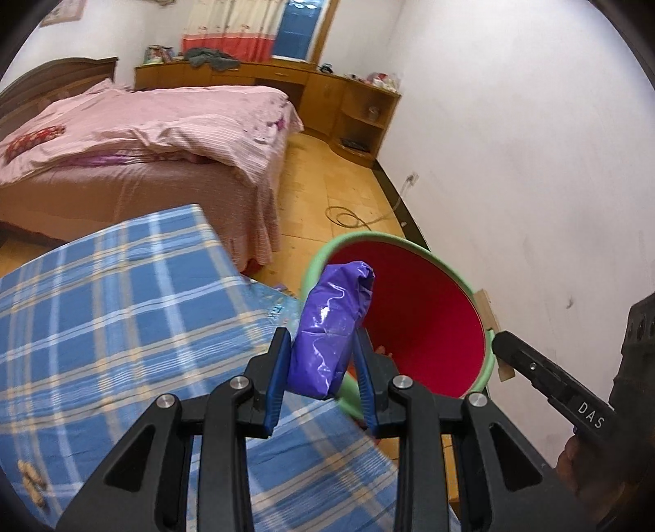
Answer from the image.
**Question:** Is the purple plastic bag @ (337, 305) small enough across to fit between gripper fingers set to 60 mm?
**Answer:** Yes.

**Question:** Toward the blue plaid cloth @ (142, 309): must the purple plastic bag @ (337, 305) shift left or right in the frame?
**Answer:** Left.

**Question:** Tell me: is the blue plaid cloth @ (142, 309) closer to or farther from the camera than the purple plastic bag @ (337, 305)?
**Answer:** Farther.

